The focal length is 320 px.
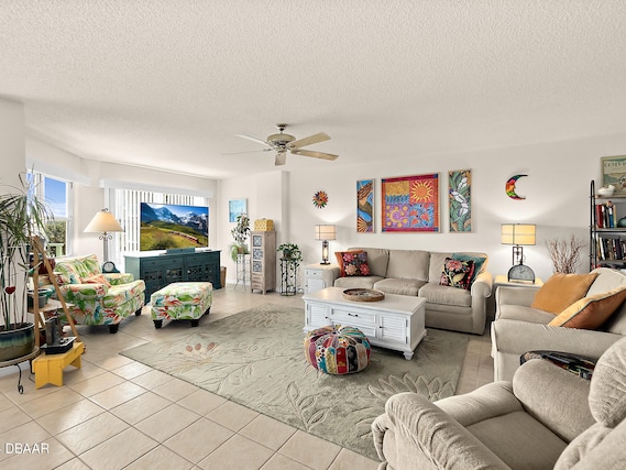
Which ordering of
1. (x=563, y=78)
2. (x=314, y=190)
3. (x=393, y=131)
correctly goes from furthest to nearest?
1. (x=314, y=190)
2. (x=393, y=131)
3. (x=563, y=78)

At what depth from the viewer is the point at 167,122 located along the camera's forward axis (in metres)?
3.33

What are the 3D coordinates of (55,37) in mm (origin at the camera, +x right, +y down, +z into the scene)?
(-1499, -1147, 1841)

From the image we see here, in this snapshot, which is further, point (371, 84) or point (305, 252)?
point (305, 252)

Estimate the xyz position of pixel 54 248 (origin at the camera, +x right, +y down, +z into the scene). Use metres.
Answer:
(-3.29, 0.17, 4.03)

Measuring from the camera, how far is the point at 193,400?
2.30 metres

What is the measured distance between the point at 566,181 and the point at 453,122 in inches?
74.9

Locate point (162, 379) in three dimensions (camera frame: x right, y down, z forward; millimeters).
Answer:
(-1244, 1189, 2611)

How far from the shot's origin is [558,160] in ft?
13.3

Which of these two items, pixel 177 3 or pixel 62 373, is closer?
pixel 177 3

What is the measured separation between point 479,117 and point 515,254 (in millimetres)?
2146

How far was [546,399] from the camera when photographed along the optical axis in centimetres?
130

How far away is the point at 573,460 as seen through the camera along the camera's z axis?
0.77 meters

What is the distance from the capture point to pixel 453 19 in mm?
1708

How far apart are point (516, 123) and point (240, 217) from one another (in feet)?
16.7

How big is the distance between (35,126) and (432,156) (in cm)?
505

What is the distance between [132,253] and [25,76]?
137 inches

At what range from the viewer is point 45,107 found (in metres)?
2.89

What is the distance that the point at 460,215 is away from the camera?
468cm

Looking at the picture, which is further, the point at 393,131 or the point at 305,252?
the point at 305,252

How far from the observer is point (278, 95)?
105 inches

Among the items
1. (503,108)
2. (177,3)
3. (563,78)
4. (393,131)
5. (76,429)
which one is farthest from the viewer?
(393,131)

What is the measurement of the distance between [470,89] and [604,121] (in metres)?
1.93
